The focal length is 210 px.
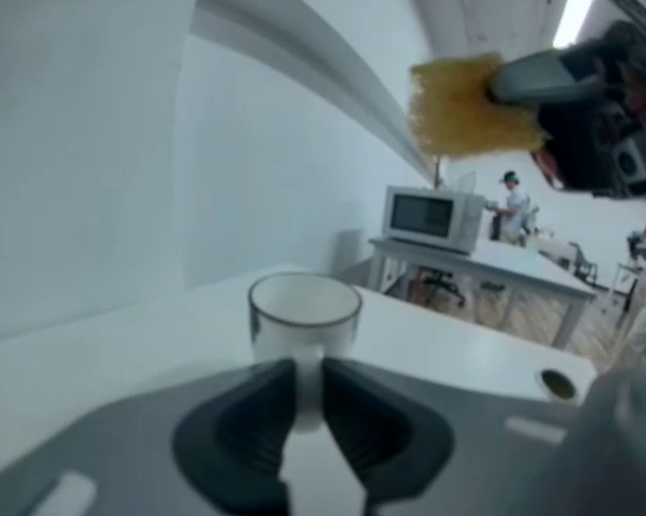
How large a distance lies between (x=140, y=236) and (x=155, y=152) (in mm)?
121

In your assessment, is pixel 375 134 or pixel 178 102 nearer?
pixel 178 102

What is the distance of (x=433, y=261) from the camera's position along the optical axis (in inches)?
33.34

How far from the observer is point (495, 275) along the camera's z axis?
70.0cm

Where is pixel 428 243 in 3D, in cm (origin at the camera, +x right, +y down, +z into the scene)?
(46.3, -6.4, 89.5)

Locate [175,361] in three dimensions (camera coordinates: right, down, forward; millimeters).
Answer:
(-154, 112, 182)

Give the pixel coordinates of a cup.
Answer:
(303,313)

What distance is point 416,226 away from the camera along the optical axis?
0.910 metres

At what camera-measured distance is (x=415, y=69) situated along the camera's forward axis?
95mm

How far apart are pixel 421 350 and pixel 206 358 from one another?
9.88 inches

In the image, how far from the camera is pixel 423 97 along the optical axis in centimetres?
10.2

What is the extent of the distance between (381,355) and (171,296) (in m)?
0.329

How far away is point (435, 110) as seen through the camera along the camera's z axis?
0.335 feet

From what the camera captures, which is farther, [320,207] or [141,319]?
[320,207]

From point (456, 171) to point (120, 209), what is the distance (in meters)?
5.194

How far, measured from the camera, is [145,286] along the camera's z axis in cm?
26.4

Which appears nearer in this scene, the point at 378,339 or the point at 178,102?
the point at 378,339

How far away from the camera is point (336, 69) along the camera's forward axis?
0.707m

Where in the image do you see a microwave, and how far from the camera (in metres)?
(430,217), 0.861 metres
